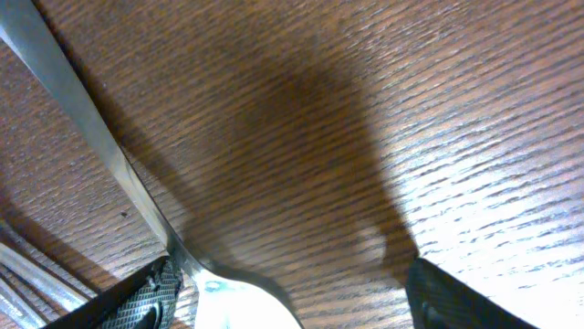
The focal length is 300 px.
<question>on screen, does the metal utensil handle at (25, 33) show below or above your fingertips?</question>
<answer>above</answer>
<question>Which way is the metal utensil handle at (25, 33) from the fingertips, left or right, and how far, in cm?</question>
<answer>left 7.4 centimeters</answer>
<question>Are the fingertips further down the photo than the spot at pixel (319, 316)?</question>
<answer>no</answer>
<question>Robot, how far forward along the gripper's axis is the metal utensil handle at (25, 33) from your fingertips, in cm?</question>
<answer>1.7 centimeters</answer>
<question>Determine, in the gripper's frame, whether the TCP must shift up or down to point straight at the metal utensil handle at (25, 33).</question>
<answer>up</answer>
